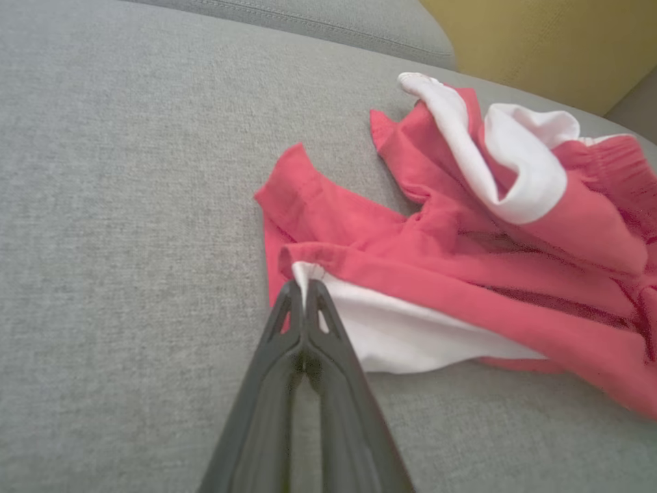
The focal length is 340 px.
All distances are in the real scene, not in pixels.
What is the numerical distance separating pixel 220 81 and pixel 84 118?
7.9 centimetres

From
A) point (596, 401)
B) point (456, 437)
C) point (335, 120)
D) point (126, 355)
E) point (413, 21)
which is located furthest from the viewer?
point (413, 21)

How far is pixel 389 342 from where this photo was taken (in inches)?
4.42

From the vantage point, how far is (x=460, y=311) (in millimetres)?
114

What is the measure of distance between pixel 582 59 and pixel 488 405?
0.638 m

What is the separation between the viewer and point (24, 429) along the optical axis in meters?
0.075

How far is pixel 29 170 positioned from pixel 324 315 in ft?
0.408

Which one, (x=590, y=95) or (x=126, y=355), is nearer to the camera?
(x=126, y=355)

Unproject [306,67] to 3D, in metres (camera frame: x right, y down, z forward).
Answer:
(-0.016, -0.127, 0.239)

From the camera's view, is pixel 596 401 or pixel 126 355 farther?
pixel 596 401

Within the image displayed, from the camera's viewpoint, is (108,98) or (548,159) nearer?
(548,159)

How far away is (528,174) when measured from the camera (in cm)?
11.3

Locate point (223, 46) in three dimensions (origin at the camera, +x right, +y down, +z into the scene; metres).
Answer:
(-0.071, -0.136, 0.225)

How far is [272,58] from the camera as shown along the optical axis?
234mm

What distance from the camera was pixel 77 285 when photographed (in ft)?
0.323

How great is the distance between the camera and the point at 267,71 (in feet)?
0.710

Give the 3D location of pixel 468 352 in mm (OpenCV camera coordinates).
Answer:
(51, 39, 123)

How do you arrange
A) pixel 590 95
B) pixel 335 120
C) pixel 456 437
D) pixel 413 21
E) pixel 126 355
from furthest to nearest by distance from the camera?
pixel 590 95 > pixel 413 21 > pixel 335 120 > pixel 456 437 > pixel 126 355

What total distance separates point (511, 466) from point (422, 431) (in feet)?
0.123

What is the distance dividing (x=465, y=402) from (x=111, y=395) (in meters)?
0.119

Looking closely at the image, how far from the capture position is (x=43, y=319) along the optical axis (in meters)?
0.090

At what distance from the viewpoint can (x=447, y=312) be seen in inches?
4.45

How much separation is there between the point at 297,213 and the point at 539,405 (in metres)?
0.124
